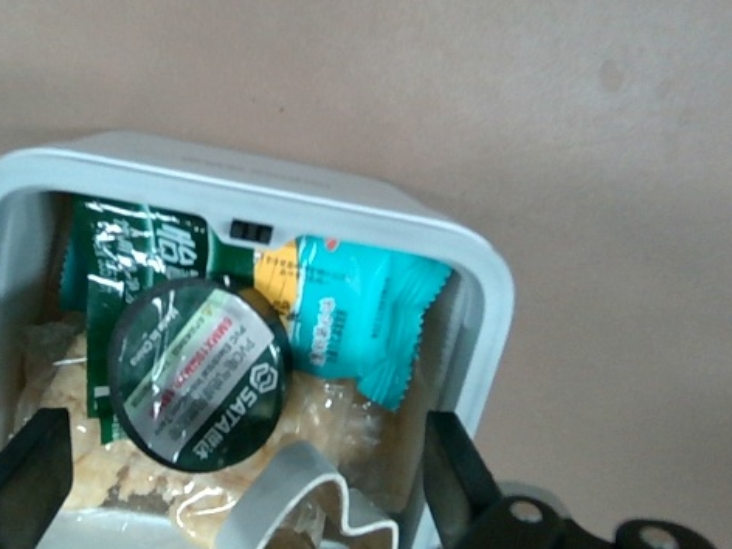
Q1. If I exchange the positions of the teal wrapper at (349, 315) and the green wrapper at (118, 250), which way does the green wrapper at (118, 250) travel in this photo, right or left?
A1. right

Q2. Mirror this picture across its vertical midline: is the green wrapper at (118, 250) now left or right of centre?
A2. right

